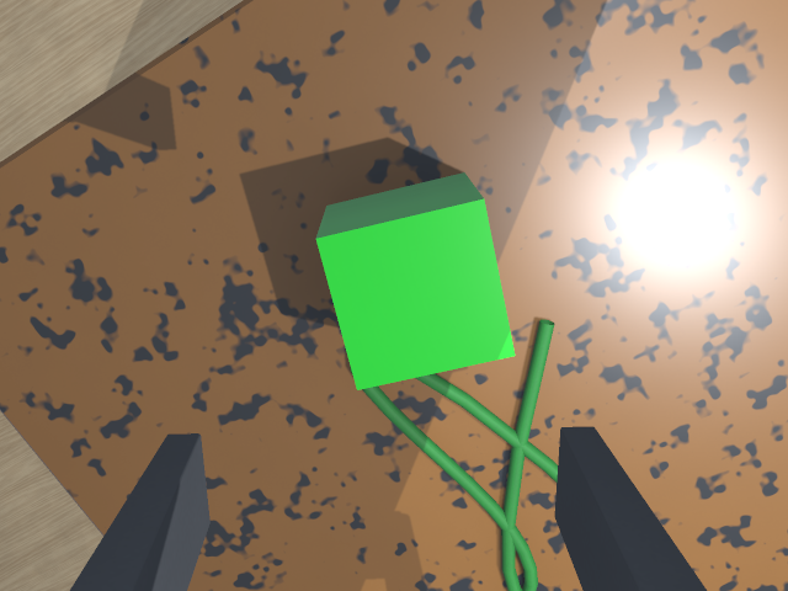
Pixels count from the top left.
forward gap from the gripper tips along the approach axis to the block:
109mm.
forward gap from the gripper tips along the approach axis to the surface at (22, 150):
160mm.
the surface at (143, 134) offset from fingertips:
Left by 79mm, then up by 33mm, then forward by 159mm.
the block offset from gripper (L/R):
Right by 11mm.
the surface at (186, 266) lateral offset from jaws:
Left by 68mm.
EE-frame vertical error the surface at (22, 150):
Up by 27mm.
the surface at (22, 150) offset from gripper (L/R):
Left by 122mm.
